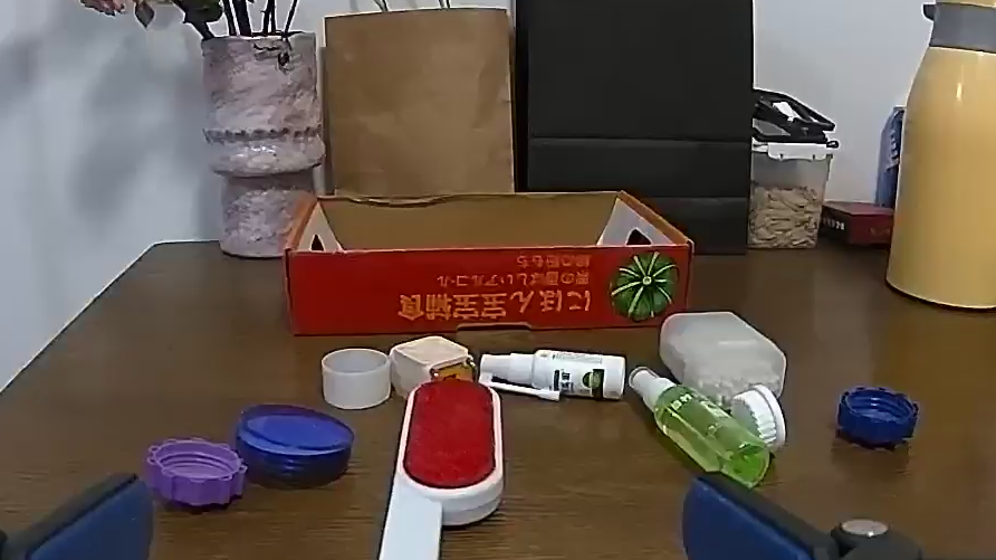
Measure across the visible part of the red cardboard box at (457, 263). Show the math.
True size ≈ 32.2 cm
Opposite edges: (285, 266), (689, 259)
Apparent size = √((689 - 285)² + (266 - 259)²) = 404 px
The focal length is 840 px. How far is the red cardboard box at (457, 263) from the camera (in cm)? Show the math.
Depth = focal length × true size / apparent size = 840 × 32.2 / 404 = 67.0 cm
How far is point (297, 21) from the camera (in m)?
0.931
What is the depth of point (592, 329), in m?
0.665
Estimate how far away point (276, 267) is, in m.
0.849
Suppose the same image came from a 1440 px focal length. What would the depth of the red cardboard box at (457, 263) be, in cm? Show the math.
Depth = focal length × true size / apparent size = 1440 × 32.2 / 404 = 114.8 cm
